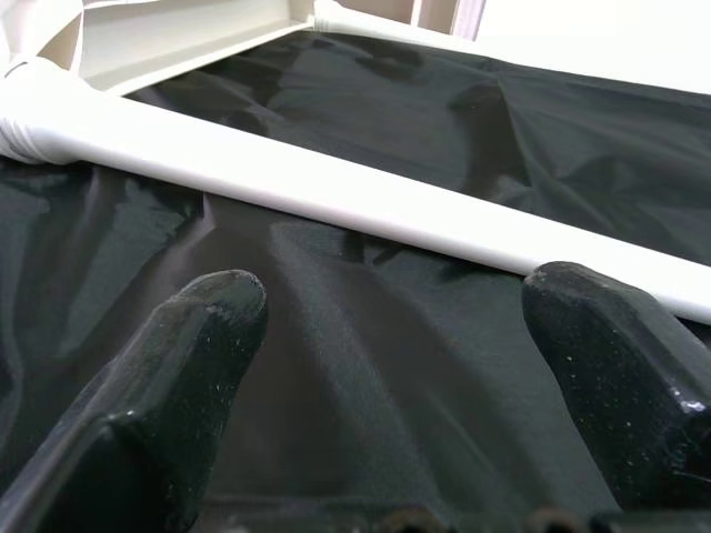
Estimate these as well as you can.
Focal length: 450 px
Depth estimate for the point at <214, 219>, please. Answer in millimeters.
Estimated at 220 millimeters.
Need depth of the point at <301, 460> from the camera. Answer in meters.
Depth: 0.143 meters.
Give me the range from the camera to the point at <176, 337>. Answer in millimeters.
Close to 68 millimeters.
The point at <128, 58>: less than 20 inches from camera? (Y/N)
Y
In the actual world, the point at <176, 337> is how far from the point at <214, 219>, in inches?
Looks like 6.4 inches.
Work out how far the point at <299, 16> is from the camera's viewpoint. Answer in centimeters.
Estimated at 57.8 centimeters.
